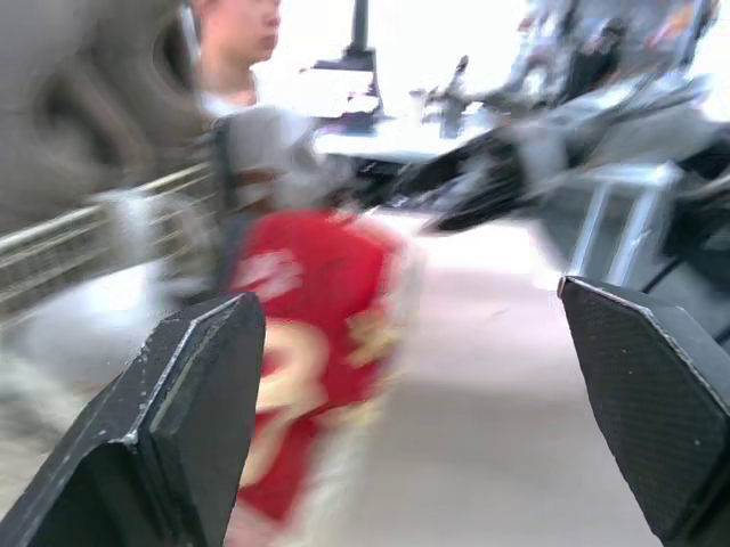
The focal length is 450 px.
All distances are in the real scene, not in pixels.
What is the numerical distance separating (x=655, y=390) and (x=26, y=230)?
0.719ft

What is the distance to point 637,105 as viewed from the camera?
34.8cm

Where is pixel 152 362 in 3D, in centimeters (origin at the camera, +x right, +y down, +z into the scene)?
(-3.1, 1.3, 6.5)

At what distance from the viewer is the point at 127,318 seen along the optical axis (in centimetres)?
17.4

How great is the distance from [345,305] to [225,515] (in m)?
0.129

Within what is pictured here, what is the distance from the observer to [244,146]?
0.284 m

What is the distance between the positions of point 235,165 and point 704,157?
0.354 m

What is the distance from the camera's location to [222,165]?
28.4cm

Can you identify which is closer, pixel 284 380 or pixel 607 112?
pixel 284 380

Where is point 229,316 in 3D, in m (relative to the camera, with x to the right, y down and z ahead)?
(-0.024, 0.007, 0.077)

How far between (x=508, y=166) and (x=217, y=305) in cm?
28.5

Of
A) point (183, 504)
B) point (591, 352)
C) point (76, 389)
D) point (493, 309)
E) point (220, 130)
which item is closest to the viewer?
point (183, 504)

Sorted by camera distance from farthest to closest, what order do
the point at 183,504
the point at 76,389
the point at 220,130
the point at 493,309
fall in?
the point at 493,309
the point at 220,130
the point at 76,389
the point at 183,504

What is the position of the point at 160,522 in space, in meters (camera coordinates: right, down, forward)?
(-0.028, 0.033, 0.060)

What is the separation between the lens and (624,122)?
0.348 meters

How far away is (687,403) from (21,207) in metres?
0.222

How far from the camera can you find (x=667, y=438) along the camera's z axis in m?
0.066

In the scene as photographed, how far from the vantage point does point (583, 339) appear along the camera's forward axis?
0.301 ft

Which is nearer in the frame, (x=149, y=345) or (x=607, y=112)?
(x=149, y=345)

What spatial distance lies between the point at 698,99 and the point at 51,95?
0.417 metres

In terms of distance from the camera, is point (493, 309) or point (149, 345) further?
point (493, 309)

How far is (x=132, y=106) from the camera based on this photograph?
22.6 centimetres

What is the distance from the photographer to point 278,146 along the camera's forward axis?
284mm
